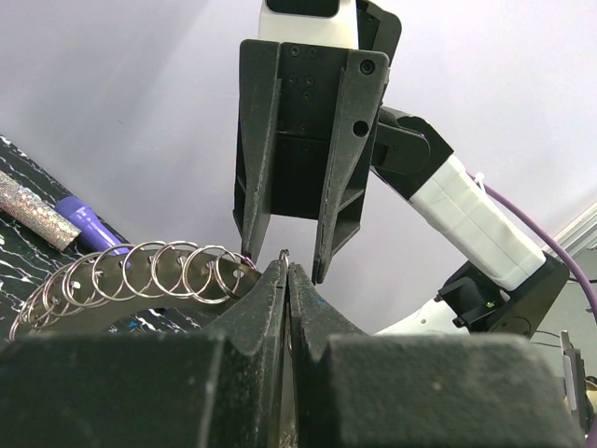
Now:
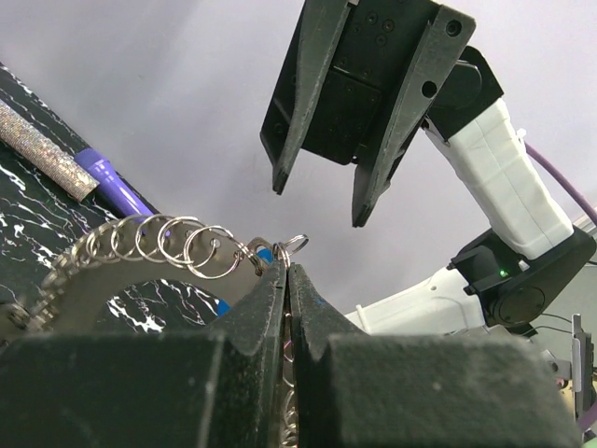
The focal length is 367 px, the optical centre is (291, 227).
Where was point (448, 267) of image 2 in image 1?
[435, 299]
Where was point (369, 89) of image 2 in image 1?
moved
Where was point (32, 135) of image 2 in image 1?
[11, 188]
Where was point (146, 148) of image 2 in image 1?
[128, 192]
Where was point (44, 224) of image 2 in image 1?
[24, 278]
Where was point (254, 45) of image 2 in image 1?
[230, 87]
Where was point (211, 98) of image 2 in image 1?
[191, 140]
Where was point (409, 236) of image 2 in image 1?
[394, 263]
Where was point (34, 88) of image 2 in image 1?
[12, 138]
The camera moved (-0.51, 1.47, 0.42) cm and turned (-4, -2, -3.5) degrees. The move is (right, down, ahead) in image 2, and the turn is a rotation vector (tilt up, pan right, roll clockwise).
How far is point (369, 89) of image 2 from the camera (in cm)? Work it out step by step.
Same point in image 1: it moved, so can't triangulate
Estimated depth ≈ 21.0 cm
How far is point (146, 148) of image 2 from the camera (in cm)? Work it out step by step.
Same point in image 1: (128, 192)
Lens distortion: small
With the camera's turn undone = (128, 192) rotated by (4, 2, 3.5) degrees = (145, 157)
Parallax in y = 157 - 148 = 9 px, too small to triangulate
Estimated depth ≈ 67.5 cm
